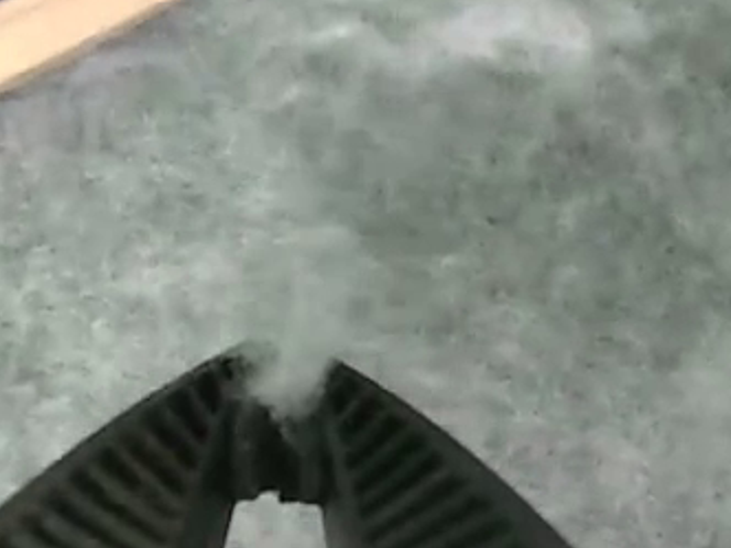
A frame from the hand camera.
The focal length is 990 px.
camera to pixel (x=3, y=188) distance pls
Answer: about 14.5 centimeters
camera to pixel (x=67, y=183) distance pls
Answer: about 14.5 centimeters
camera to pixel (x=346, y=135) distance pls
Answer: about 14.3 centimeters
camera to pixel (x=293, y=157) distance pls
Answer: about 14.4 centimeters
camera to pixel (x=611, y=260) distance pls
Answer: about 14.9 centimeters
camera to pixel (x=168, y=507) distance pls
Answer: about 10.2 centimeters
